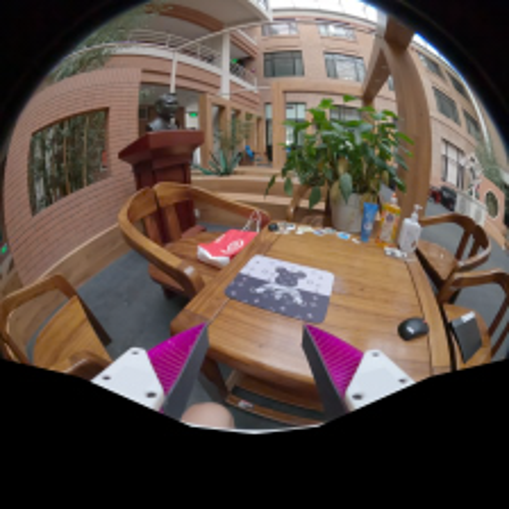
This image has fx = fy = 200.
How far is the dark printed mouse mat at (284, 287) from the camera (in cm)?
53.1
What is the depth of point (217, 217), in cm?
239.2
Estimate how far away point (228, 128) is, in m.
5.313
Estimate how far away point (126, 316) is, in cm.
109.1
